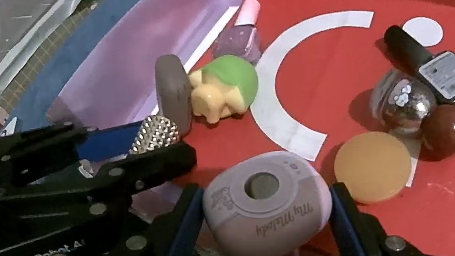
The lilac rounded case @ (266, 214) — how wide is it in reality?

4.8 centimetres

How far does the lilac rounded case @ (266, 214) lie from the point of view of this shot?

9.8 centimetres

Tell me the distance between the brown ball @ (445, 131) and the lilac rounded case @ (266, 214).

9.4 centimetres

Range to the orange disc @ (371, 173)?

12.4 centimetres

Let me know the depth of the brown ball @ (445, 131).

11.7 centimetres

